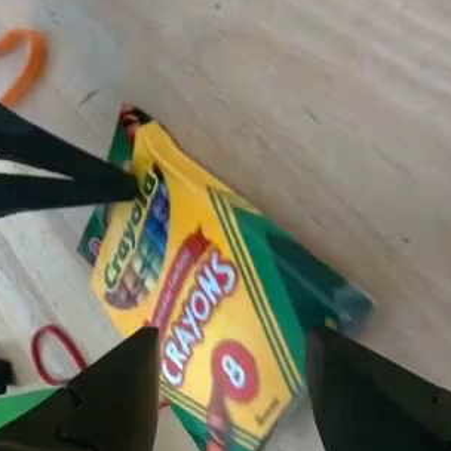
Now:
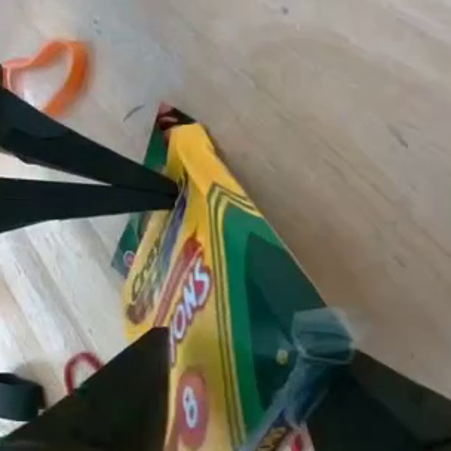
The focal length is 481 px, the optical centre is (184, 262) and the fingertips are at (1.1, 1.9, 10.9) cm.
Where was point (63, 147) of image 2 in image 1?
[32, 144]
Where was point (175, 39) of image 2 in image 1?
[126, 30]
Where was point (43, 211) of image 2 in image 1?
[16, 202]
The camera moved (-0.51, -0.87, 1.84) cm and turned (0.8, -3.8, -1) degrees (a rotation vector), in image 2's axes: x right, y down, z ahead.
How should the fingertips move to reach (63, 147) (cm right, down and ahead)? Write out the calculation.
Match in image 1: (32, 144)
Lens distortion: small
Without the rotation = (32, 144) rotated by (-0.8, 3.8, 1) degrees = (69, 151)
Parallax in x = 69 - 63 = 6 px, too small to triangulate
Depth: about 15.0 cm
Right of the camera = (x - centre x) * depth / focal length = (63 - 184) * 15.0 / 481 = -3.8 cm
Down from the camera = (y - centre y) * depth / focal length = (147 - 262) * 15.0 / 481 = -3.6 cm
From the fingertips = (right, down, depth) - fingertips = (-3.8, -3.6, 15.0) - (1.1, 1.9, 10.9) = (-4.9, -5.5, 4.1) cm
Would closing now pinch that exact spot? no
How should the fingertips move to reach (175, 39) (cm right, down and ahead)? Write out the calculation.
Match in image 1: (126, 30)
Lens distortion: small
Without the rotation = (126, 30) rotated by (-0.8, 3.8, 1) degrees = (162, 39)
Parallax in x = 162 - 175 = -13 px
Pixels from centre = 162 - 184 = -22 px
Depth = (focal length * move right - pixels from centre * move ahead) / parallax = (481 * (-0.51) - (-22) * 1.84) / (-13) = (-245.31 - (-40.48)) / (-13) = -204.83 / (-13) = 15.8 cm
Right of the camera = (x - centre x) * depth / focal length = (175 - 184) * 15.8 / 481 = -0.3 cm
Down from the camera = (y - centre y) * depth / focal length = (39 - 262) * 15.8 / 481 = -7.3 cm
From the fingertips = (right, down, depth) - fingertips = (-0.3, -7.3, 15.8) - (1.1, 1.9, 10.9) = (-1.4, -9.2, 4.9) cm
Would closing now pinch that exact spot? no
